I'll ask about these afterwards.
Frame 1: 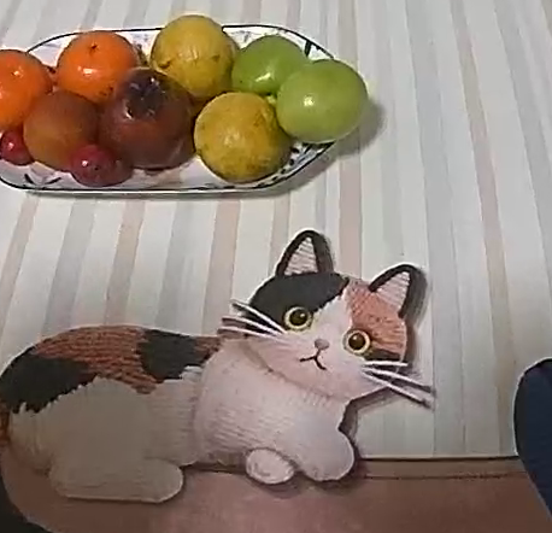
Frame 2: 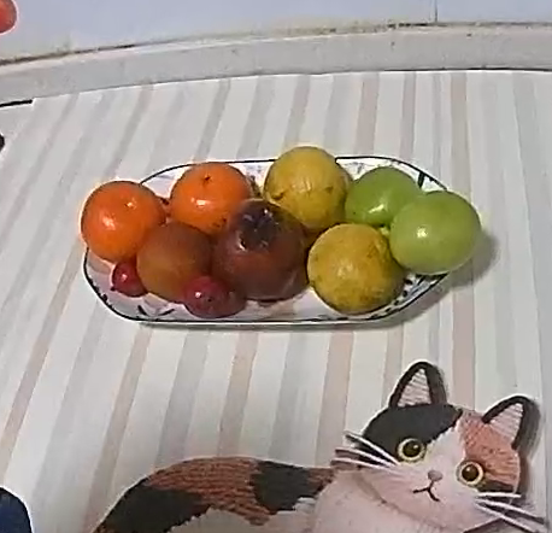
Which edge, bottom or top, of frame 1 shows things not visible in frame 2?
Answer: Bottom
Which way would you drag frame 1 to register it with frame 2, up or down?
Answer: Down
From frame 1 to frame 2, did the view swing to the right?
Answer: No
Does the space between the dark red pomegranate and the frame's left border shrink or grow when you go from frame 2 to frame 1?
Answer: Shrink
